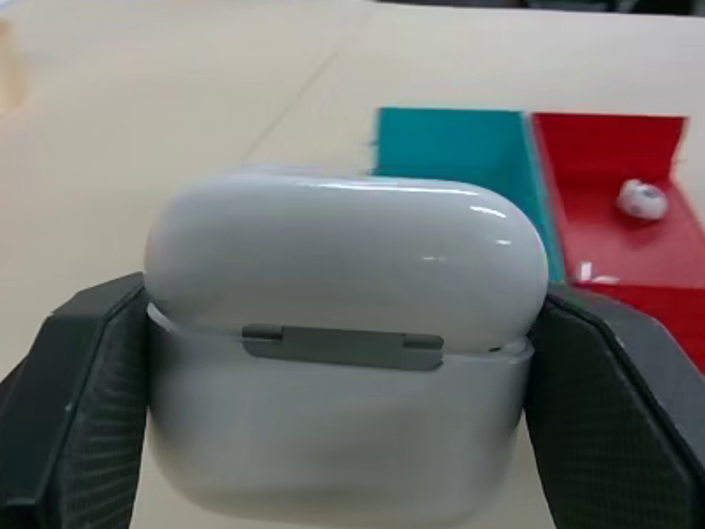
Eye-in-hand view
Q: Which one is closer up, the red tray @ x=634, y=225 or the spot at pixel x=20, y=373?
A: the spot at pixel x=20, y=373
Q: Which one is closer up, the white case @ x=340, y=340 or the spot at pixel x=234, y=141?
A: the white case @ x=340, y=340
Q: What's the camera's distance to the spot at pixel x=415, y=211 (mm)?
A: about 83 millimetres
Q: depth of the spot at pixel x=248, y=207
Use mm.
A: about 83 millimetres
